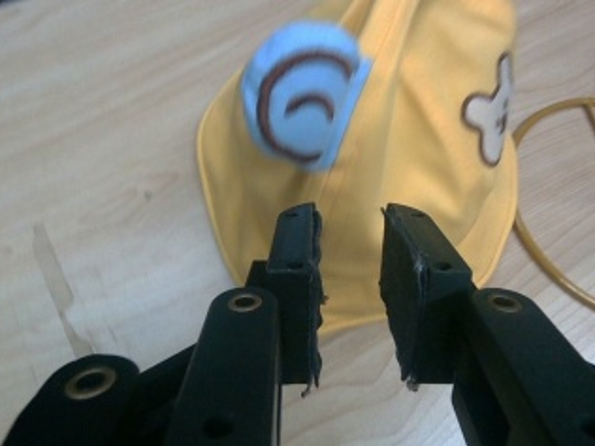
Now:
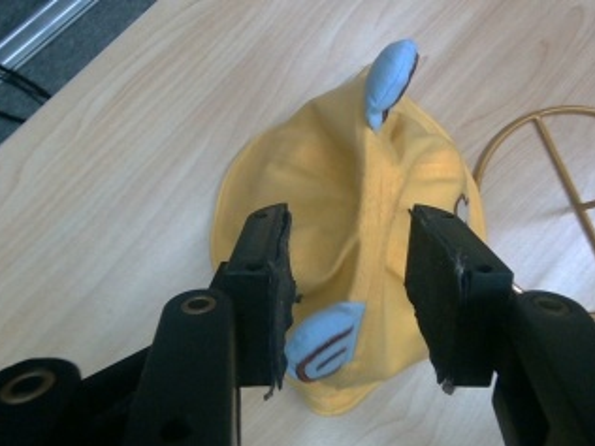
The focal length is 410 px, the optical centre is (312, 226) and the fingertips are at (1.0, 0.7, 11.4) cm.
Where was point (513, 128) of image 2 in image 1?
[560, 108]
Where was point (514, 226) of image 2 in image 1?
[550, 200]
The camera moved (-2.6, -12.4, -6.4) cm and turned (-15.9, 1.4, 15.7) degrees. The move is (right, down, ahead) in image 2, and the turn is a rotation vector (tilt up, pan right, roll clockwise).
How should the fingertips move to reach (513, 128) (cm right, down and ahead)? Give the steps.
In image 1: (560, 108)
Lens distortion: small
With the camera's turn undone = (560, 108) rotated by (15.9, -1.4, -15.7) degrees = (521, -101)
Disparity in y = -101 − 128 = -229 px
Pixels from centre = -101 − 226 = -327 px
Depth = (focal length × move down − pixels from centre × move ahead) / disparity = (410 × (-12.4) − (-327) × (-6.4)) / (-229) = (-5084 − 2092.8) / (-229) = -7176.8 / (-229) = 31.3 cm
Right of the camera = (x − centre x) × depth / focal length = (513 − 312) × 31.3 / 410 = 15.3 cm
Down from the camera = (y − centre y) × depth / focal length = (128 − 226) × 31.3 / 410 = -7.5 cm
From the fingertips = (right, down, depth) − fingertips = (15.3, -7.5, 31.3) − (1.0, 0.7, 11.4) = (14.3, -8.2, 19.9) cm
Between the fingers? no
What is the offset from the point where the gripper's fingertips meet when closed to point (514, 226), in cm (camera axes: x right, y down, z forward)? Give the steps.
In image 1: (550, 200)
Lens distortion: small
With the camera's turn undone = (550, 200) rotated by (15.9, -1.4, -15.7) degrees = (522, 15)
Disparity in y = 15 − 226 = -211 px
Pixels from centre = 15 − 226 = -211 px
Depth = (focal length × move down − pixels from centre × move ahead) / disparity = (410 × (-12.4) − (-211) × (-6.4)) / (-211) = (-5084 − 1350.4) / (-211) = -6434.4 / (-211) = 30.5 cm
Right of the camera = (x − centre x) × depth / focal length = (514 − 312) × 30.5 / 410 = 15.0 cm
Down from the camera = (y − centre y) × depth / focal length = (226 − 226) × 30.5 / 410 = 0.0 cm
From the fingertips = (right, down, depth) − fingertips = (15.0, 0.0, 30.5) − (1.0, 0.7, 11.4) = (14.0, -0.7, 19.1) cm
Between the fingers? no
